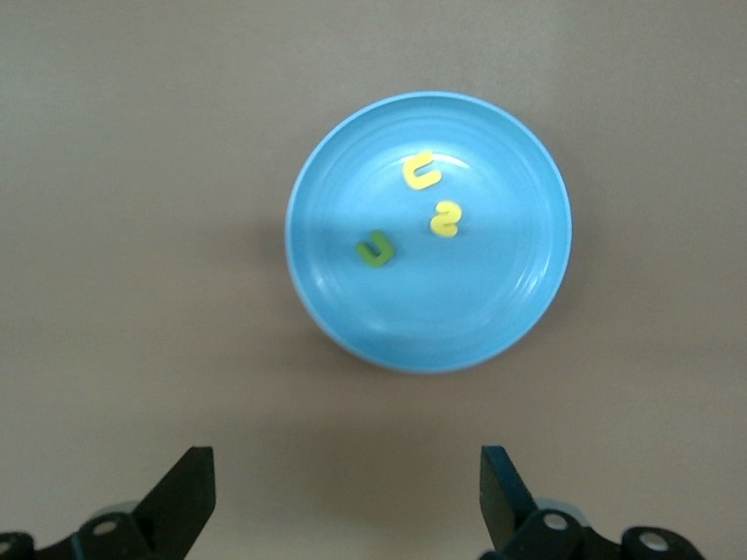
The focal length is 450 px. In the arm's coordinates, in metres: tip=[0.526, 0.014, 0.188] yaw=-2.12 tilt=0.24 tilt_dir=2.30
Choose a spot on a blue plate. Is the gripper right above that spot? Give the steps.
Blue plate: at (515, 316)
Going straight down, the gripper lands at: (380, 290)
Gap right in the image ≈ 0.100 m
Gap up in the image ≈ -0.017 m
Image right, in the arm's axes = (cos(yaw), sin(yaw)) = (cos(-2.12), sin(-2.12)) = (-0.522, -0.853)
Image up, in the arm's axes = (-sin(yaw), cos(yaw)) = (0.853, -0.522)
Move = gap right * image right + gap up * image up = 0.100 * (-0.522, -0.853) + (-0.017) * (0.853, -0.522) = (-0.067, -0.076) m
New position = tip + move = (0.526, 0.014) + (-0.067, -0.076) = (0.459, -0.062) m
Length of the move = sqrt((-0.067)^2 + (-0.076)^2) = 0.101 m
Lined up (within 0.02 m)? 0.101 >= 0.02, so no
